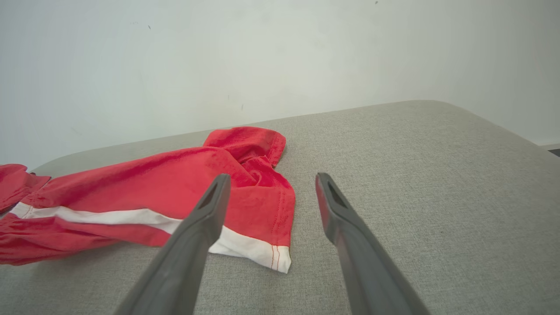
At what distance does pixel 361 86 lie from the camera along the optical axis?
2.018ft

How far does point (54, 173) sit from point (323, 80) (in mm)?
686

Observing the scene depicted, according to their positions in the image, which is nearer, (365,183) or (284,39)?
(365,183)

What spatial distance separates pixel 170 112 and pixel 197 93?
0.114 m

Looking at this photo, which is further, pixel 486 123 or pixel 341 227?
pixel 486 123

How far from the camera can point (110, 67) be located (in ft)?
2.003

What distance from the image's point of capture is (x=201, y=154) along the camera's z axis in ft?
0.826

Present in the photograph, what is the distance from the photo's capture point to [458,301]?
154 mm

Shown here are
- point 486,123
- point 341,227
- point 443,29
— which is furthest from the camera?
point 443,29

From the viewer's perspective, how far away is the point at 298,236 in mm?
216

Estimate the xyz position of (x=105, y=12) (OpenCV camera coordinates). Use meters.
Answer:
(-0.462, -0.428, 0.538)

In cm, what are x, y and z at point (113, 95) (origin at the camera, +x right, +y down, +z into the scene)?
(-51.7, -24.4, 65.1)

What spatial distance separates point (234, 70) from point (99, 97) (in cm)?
44.6

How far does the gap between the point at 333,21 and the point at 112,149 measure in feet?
2.049

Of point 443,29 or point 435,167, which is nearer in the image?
point 435,167

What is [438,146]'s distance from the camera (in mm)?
298

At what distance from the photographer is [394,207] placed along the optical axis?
0.225m

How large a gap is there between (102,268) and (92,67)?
2.218ft

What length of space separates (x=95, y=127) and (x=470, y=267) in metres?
0.982

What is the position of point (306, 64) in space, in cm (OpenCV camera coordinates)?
(7.5, -30.2, 59.2)

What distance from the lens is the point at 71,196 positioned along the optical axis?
238mm

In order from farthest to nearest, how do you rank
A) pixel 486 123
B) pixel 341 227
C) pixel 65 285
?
1. pixel 486 123
2. pixel 65 285
3. pixel 341 227

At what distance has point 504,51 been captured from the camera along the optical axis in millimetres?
544
